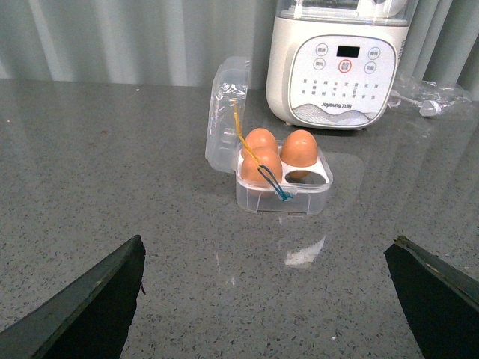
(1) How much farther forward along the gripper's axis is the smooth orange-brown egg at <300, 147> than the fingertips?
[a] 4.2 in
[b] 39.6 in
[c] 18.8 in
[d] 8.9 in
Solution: d
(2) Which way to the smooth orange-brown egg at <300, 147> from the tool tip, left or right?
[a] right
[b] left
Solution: a
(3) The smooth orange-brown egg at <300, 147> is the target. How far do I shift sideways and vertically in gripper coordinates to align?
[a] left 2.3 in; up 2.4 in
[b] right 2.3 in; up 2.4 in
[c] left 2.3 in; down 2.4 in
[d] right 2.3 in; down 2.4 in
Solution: d
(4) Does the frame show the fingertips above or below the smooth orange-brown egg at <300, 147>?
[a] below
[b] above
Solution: a
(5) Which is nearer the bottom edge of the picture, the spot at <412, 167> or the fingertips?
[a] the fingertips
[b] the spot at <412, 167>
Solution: a
